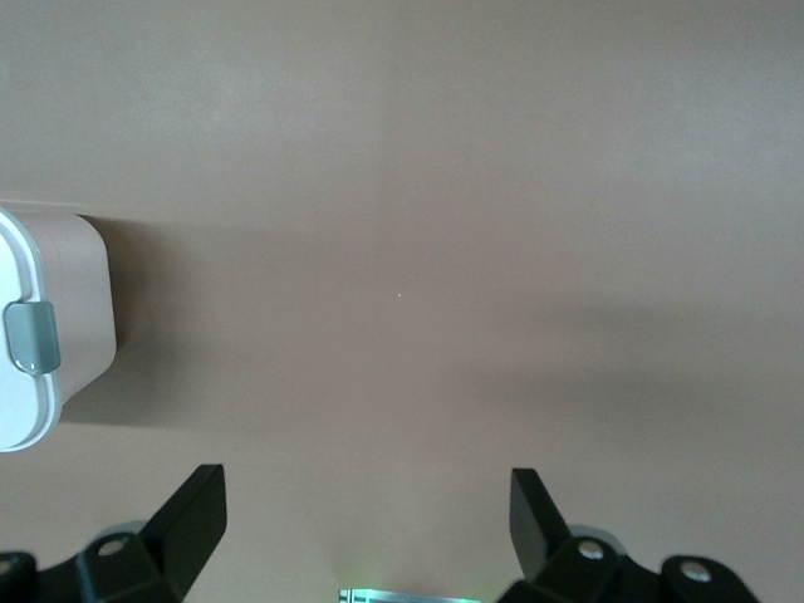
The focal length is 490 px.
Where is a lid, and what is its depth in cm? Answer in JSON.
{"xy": [29, 342], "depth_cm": 41.0}
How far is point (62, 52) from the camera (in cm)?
50.4
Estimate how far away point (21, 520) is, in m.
0.64
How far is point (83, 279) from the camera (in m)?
0.49
